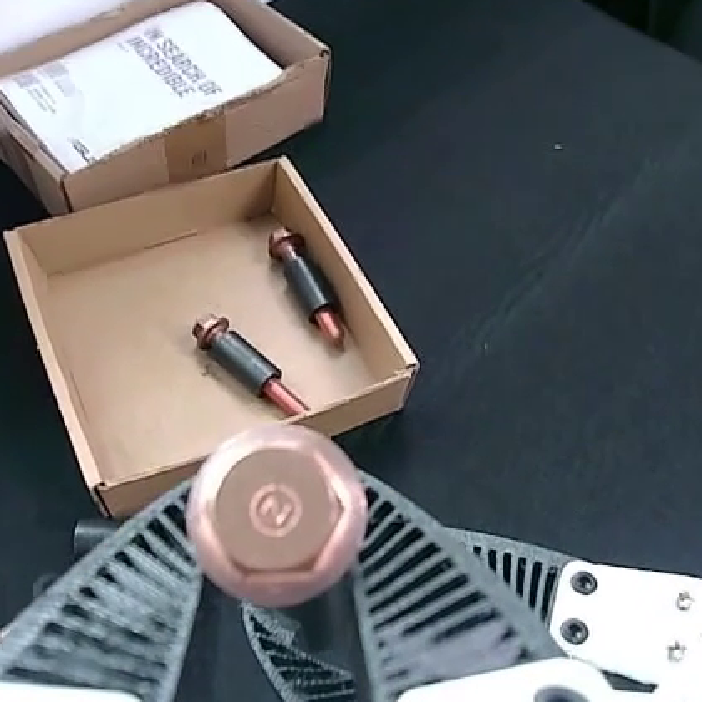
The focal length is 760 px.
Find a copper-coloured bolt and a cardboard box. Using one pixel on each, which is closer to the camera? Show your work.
Copper-coloured bolt: pixel (278, 507), depth ≈ 9.4 cm
Cardboard box: pixel (117, 276), depth ≈ 39.0 cm
Comparison: 9.4 < 39.0
Closer to the camera: copper-coloured bolt
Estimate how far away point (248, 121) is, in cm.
44.1
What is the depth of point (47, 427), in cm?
35.5
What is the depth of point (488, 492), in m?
0.359
